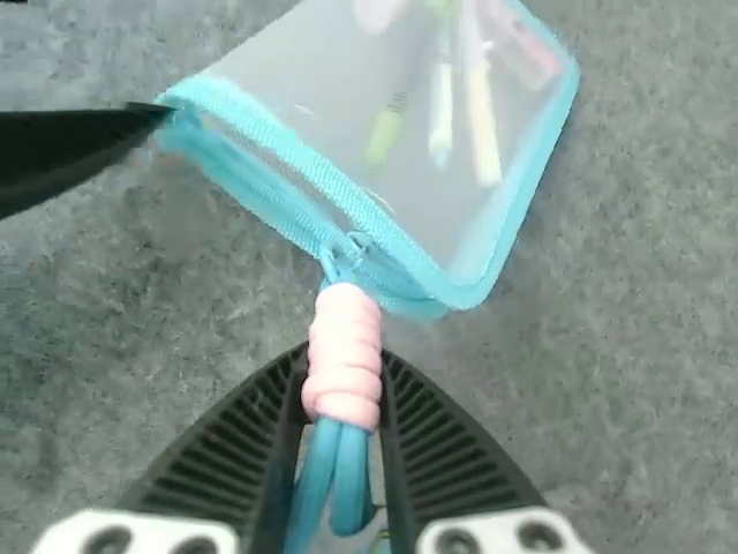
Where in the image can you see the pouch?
[381, 128]

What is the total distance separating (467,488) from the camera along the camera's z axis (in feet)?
0.283

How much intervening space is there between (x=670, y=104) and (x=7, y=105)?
0.375 metres

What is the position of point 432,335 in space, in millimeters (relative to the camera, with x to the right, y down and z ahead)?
(29, 31, 284)

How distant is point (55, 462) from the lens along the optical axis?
25.2cm

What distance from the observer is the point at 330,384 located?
115 millimetres

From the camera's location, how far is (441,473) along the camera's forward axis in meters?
0.091

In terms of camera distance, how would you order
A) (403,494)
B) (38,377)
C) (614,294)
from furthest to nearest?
(614,294)
(38,377)
(403,494)

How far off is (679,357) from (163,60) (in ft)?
1.092

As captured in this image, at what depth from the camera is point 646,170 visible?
31.5cm

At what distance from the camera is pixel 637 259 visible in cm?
30.7

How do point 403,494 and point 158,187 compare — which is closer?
point 403,494

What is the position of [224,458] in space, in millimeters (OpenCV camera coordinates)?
(-28, 32, 93)

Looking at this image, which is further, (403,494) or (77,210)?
(77,210)

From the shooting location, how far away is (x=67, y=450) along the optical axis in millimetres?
253

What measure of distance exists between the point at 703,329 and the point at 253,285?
0.262 m

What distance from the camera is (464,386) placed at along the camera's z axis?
0.283 m

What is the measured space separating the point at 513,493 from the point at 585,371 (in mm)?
230
